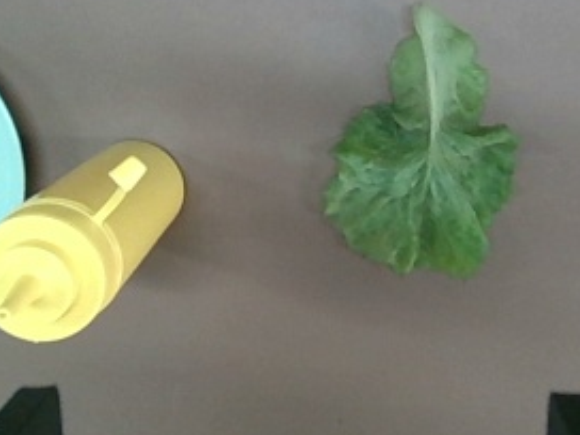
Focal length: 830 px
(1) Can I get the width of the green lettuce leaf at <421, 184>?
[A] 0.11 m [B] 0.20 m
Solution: A
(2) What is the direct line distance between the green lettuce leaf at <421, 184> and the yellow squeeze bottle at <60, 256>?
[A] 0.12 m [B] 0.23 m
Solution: B
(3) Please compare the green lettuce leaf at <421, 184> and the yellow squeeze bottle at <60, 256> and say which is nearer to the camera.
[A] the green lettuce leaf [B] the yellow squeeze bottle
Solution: B
